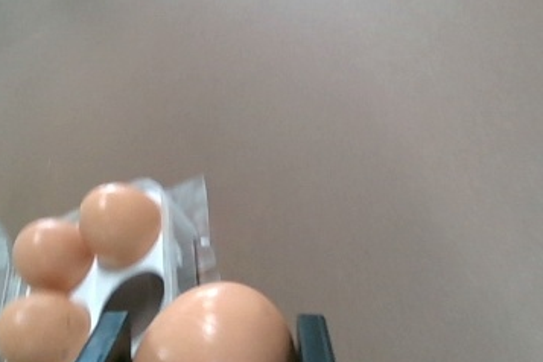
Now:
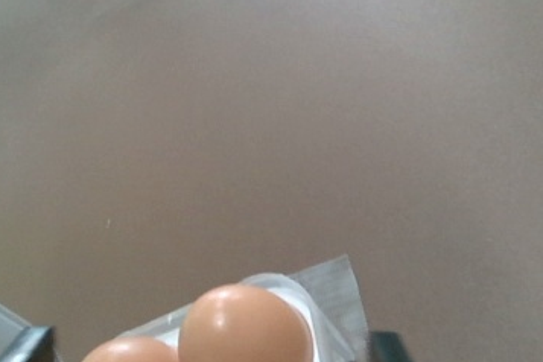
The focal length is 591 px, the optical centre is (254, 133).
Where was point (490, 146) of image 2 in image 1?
[301, 106]
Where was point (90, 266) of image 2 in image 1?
[34, 195]
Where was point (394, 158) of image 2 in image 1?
[243, 114]
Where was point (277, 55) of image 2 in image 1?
[180, 40]
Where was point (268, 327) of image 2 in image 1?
[131, 206]
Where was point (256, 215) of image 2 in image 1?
[151, 154]
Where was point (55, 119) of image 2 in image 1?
[10, 88]
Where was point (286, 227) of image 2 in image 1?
[170, 161]
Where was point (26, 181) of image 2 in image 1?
out of view
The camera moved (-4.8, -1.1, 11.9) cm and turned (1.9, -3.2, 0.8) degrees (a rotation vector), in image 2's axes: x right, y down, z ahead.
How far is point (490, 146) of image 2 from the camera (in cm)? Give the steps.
In image 1: (301, 106)
Lens distortion: small
Without the rotation = (301, 106) rotated by (-1.9, 3.2, -0.8) degrees = (334, 125)
Shift in x = 334 - 490 = -156 px
Pixels from centre = 334 - 254 = 80 px
Depth = (focal length × move right - pixels from centre × move ahead) / shift = (591 × (-4.8) - 80 × 11.9) / (-156) = (-2836.8 - 952) / (-156) = -3788.8 / (-156) = 24.3 cm
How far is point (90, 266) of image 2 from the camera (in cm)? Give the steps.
In image 1: (34, 195)
Lens distortion: small
Without the rotation = (34, 195) rotated by (-1.9, 3.2, -0.8) degrees = (71, 216)
Shift in y = 216 - 266 = -50 px
Pixels from centre = 216 - 133 = 83 px
Depth = (focal length × move down - pixels from centre × move ahead) / shift = (591 × (-1.1) - 83 × 11.9) / (-50) = (-650.1 - 987.7) / (-50) = -1637.8 / (-50) = 32.8 cm
